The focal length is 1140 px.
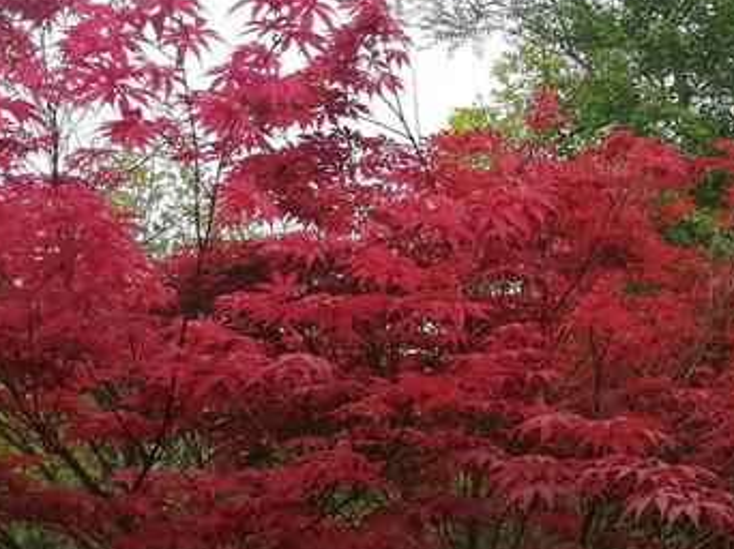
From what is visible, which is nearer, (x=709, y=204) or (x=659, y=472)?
(x=659, y=472)

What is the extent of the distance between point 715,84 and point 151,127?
883 centimetres

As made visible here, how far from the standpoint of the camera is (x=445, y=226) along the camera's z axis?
5085mm

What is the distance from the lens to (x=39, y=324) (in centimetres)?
494

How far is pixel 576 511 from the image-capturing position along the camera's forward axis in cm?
593

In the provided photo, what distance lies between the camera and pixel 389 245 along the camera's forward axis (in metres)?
5.63

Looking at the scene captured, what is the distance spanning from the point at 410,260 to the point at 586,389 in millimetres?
1125

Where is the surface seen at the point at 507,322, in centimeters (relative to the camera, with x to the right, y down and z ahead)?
(69, 24, 558)

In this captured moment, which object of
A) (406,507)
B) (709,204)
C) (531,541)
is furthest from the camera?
(709,204)

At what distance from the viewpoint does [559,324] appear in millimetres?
5455

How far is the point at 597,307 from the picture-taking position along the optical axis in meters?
5.29

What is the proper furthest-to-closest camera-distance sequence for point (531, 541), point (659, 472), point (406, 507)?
point (531, 541)
point (406, 507)
point (659, 472)

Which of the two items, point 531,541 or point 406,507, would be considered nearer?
point 406,507

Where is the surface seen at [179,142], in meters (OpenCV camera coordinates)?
(-0.98, -0.69, 6.13)

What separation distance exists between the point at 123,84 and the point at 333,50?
1.05 meters

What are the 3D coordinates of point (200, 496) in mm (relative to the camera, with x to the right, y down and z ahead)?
(-788, 1062, 5570)

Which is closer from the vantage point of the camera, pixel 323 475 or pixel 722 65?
pixel 323 475

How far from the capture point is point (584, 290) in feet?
19.0

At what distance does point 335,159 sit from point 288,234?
699 millimetres

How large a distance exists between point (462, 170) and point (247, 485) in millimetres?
2027

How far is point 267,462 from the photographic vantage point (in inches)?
256

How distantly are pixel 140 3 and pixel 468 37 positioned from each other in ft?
37.4

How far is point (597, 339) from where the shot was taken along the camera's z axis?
5639 mm
